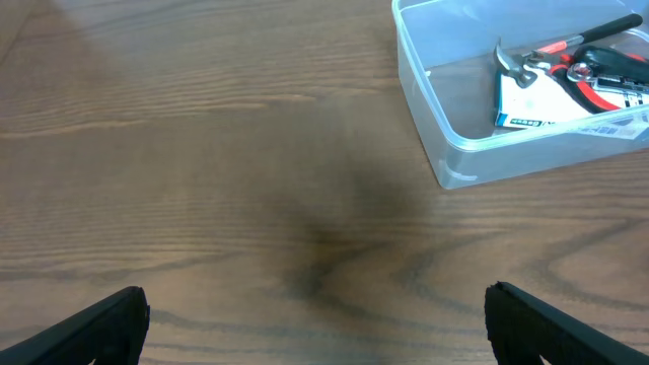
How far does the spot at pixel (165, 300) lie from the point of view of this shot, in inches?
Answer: Depth: 12.2 inches.
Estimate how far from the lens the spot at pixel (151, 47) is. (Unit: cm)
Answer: I'd estimate 49.0 centimetres.
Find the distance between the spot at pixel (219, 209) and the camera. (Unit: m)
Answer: 0.347 metres.
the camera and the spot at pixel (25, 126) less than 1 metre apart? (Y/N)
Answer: Y.
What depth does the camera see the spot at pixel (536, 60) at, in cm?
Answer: Somewhere near 33.4 centimetres.
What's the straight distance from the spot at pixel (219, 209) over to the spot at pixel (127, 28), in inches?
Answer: roughly 15.2 inches
